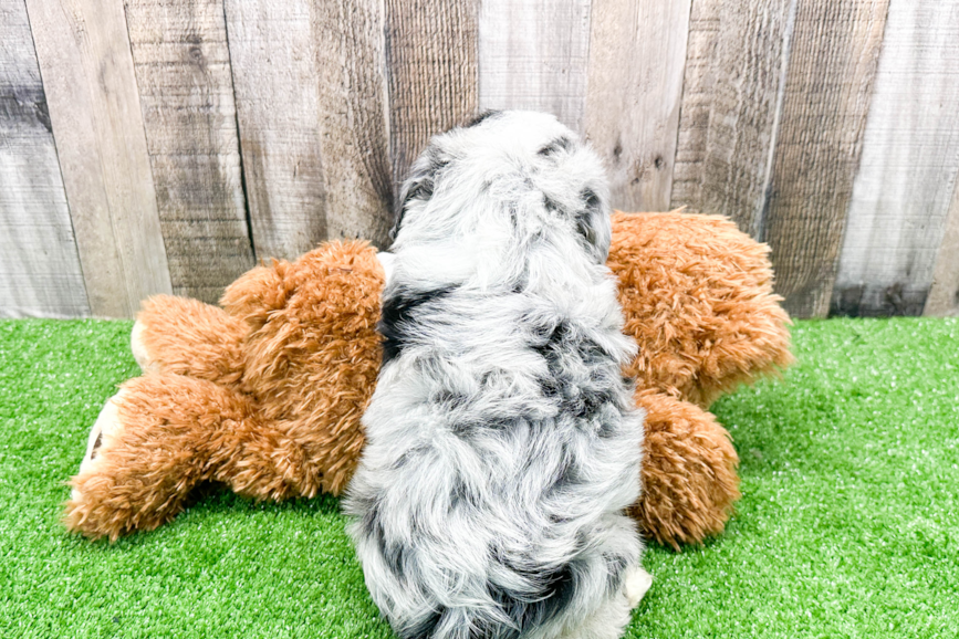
[INFO] camera range to the brown teddy bear (centimetres): 54
[INFO] distance camera to point x=448, y=624 (centimetres): 44
[INFO] front-most of the gray and white puppy at pixel x=500, y=408, point x=689, y=244: gray and white puppy at pixel x=500, y=408
[INFO] viewer distance to point x=245, y=80 (centimetres): 64
[INFO] viewer distance to point x=79, y=556 (centimetres): 52
[INFO] est. distance the brown teddy bear at pixel x=324, y=377 to the gray and white puppy at pixel x=500, y=408 (centimetres): 14
